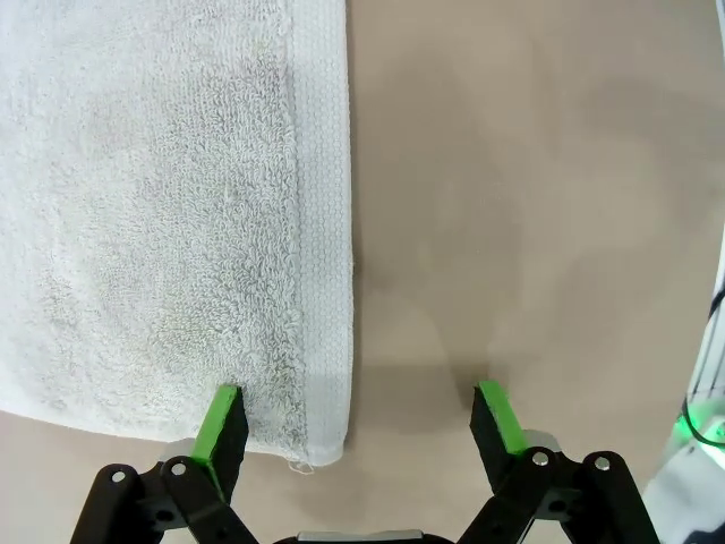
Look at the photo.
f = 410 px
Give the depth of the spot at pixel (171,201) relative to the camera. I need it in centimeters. 12.5 centimeters
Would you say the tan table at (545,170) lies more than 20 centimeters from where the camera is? no
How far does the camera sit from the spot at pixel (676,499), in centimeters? 27.8 centimeters
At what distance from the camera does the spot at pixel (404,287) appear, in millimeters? 133 millimeters
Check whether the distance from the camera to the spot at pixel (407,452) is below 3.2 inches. no
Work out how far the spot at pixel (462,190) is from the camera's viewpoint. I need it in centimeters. 12.4 centimeters
